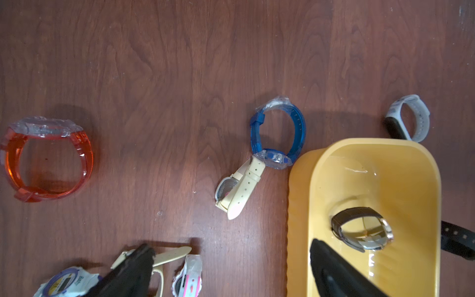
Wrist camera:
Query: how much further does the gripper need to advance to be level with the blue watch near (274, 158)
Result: Something like 9.9 cm.
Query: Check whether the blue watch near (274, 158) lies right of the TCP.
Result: Yes
